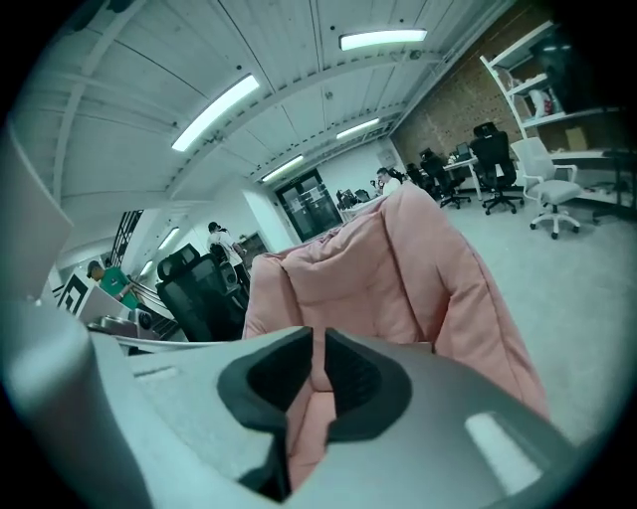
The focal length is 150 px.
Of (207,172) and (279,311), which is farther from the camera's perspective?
(207,172)

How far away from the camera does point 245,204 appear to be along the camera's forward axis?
3.248 meters

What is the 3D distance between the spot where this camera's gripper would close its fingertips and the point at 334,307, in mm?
374

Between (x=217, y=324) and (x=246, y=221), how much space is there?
2961 mm

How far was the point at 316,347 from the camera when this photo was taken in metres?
0.431

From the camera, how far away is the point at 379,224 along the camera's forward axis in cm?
42.2

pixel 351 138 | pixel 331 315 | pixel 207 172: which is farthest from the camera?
pixel 351 138

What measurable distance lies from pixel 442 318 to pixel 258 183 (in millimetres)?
4906

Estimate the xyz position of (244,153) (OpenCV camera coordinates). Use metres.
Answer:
(-1.620, -2.170, 2.686)

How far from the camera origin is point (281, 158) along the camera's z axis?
3596 millimetres

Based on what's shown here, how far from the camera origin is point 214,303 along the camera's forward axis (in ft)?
2.938

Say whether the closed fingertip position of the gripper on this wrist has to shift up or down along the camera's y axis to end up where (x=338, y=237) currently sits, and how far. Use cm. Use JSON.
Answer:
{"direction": "up", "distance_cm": 10.6}

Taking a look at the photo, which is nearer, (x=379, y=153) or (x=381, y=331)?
(x=381, y=331)

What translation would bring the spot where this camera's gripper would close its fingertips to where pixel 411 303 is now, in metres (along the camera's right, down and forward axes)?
(0.244, 0.076, 0.233)

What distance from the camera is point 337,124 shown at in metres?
3.227

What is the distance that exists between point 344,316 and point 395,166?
559.2cm

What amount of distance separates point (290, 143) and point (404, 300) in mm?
4190

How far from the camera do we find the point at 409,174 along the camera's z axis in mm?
3330

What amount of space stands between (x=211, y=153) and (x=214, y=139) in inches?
18.19

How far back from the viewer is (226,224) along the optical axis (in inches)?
133.18

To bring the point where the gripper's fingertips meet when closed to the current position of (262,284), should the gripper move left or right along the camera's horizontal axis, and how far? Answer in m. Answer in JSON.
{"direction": "left", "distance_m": 0.190}

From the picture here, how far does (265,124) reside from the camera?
2.167 metres

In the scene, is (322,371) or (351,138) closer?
(322,371)

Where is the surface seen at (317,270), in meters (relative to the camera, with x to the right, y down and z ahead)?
(-0.007, 0.053, 0.459)

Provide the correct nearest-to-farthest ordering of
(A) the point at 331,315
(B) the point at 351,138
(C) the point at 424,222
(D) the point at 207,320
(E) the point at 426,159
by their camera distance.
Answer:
1. (C) the point at 424,222
2. (A) the point at 331,315
3. (D) the point at 207,320
4. (E) the point at 426,159
5. (B) the point at 351,138

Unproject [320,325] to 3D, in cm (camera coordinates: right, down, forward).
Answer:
(0.5, 22.9, 44.9)

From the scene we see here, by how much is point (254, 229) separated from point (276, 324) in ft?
11.009
